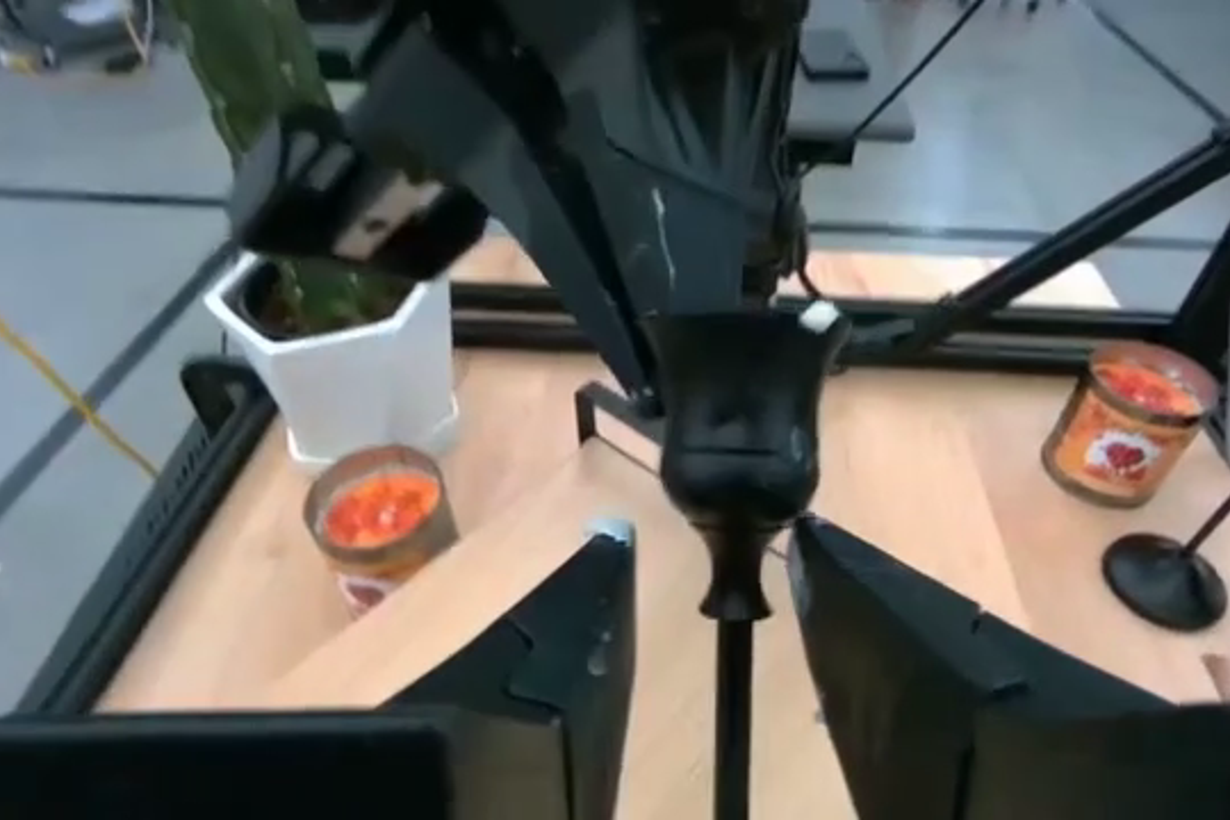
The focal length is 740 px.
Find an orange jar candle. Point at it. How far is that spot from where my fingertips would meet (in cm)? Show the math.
Where the fingertips would meet: at (707, 546), depth ≈ 11.0 cm
Orange jar candle: at (1142, 399), depth ≈ 46.6 cm
Ahead = object depth − fingertip depth = 46.6 − 11.0 = 35.6 cm
Right of the fingertips ≈ 31.1 cm
Down from the fingertips ≈ -3.0 cm
Straight-line distance = √(ahead² + right² + down²) = √(35.6² + 31.1² + (-3.0)²) = 47.4 cm
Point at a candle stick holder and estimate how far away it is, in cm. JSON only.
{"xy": [1162, 577], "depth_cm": 45.6}
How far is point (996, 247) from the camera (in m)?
2.271
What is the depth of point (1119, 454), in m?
0.485
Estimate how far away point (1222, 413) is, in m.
0.566
